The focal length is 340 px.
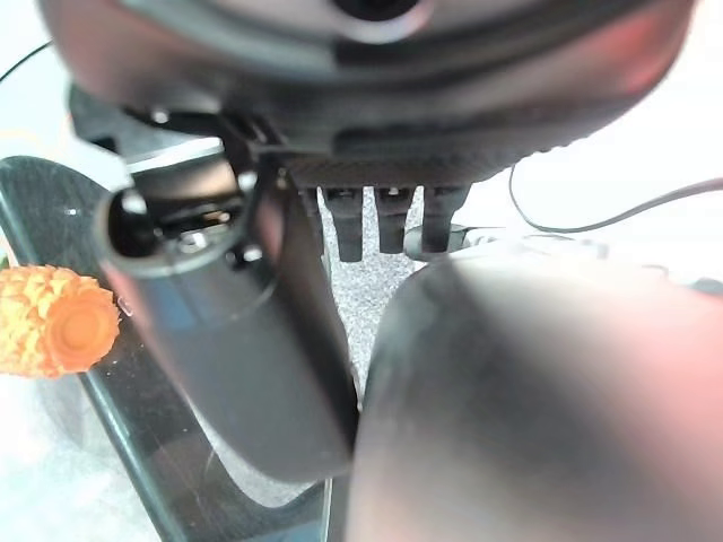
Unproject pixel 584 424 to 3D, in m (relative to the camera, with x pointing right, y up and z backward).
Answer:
(0.041, -0.026, -0.062)

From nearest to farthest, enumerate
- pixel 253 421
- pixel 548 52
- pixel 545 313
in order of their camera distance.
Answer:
pixel 548 52
pixel 253 421
pixel 545 313

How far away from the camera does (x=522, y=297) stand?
9.3 cm

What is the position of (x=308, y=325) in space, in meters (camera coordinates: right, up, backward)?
(-0.008, -0.007, -0.055)

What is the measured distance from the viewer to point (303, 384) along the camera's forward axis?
0.06 metres

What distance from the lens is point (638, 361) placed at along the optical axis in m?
0.07

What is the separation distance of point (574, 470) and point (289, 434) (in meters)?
0.05

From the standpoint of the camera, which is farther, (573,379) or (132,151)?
(573,379)

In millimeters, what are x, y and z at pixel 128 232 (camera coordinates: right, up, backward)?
(-33, 7, -48)

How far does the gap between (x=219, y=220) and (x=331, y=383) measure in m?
0.04

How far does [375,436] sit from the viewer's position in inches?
2.88

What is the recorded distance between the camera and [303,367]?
2.24 inches

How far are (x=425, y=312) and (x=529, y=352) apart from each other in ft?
0.09

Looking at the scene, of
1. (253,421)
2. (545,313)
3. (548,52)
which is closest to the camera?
(548,52)

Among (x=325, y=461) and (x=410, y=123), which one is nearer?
(x=410, y=123)

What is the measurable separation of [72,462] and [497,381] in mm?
428

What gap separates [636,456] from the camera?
0.186 feet

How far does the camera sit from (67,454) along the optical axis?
32.5 centimetres

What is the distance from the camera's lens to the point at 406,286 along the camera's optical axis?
0.11 metres

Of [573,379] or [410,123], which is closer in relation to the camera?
[410,123]

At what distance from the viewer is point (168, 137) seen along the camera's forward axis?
1.77 inches

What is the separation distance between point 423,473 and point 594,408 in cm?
3.5

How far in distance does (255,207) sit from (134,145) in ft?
0.06
